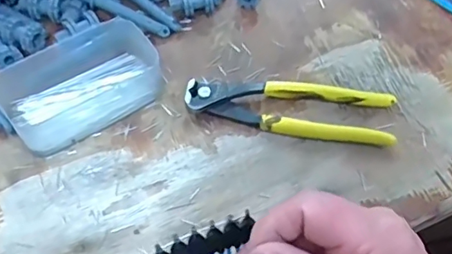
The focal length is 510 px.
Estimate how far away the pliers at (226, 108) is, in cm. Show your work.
Opposite edges: (188, 81), (394, 104)
True size across the view ≈ 16.3 cm
Size in pixels = √((394 - 188)² + (104 - 81)²) = 207 px
Depth = focal length · true size / size in pixels = 510 · 16.3 / 207 = 40.2 cm
